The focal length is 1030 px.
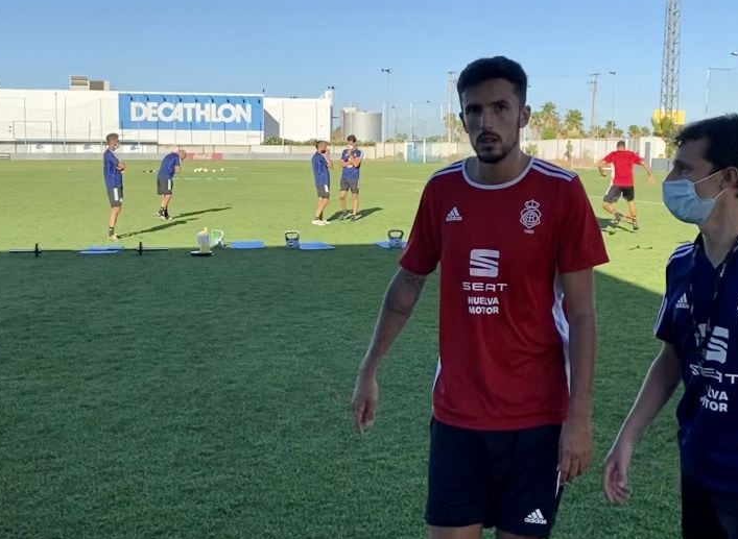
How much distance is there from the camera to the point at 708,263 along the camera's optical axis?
298 centimetres

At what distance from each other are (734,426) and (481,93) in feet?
4.12

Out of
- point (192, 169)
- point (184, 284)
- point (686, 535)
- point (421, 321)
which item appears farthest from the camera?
point (192, 169)

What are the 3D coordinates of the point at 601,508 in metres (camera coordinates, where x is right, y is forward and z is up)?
(1.23, 5.35, -1.26)

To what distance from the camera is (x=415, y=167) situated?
2666 inches

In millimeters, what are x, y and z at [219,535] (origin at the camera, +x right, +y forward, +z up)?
(-725, 5007, -1293)

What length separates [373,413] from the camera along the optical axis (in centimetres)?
377

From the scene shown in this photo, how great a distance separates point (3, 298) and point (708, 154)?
36.3 ft

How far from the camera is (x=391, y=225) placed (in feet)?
76.0

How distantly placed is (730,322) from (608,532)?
2450 millimetres

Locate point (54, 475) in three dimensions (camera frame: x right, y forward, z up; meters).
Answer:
(-1.79, 5.92, -1.18)

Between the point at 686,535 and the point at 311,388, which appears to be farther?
the point at 311,388

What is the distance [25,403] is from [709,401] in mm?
5809

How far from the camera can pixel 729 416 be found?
9.38 ft

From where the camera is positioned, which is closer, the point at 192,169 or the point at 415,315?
the point at 415,315

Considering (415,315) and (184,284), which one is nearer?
(415,315)

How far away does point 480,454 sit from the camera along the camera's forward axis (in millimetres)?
3285

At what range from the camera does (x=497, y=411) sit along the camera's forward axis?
322 cm

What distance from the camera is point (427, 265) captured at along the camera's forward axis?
3.59 metres

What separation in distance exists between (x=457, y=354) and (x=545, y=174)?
2.09ft

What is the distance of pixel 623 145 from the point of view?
21.0m

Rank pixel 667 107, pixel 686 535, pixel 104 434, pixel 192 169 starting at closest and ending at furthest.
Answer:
1. pixel 686 535
2. pixel 104 434
3. pixel 192 169
4. pixel 667 107

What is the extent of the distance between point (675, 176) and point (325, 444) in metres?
3.99
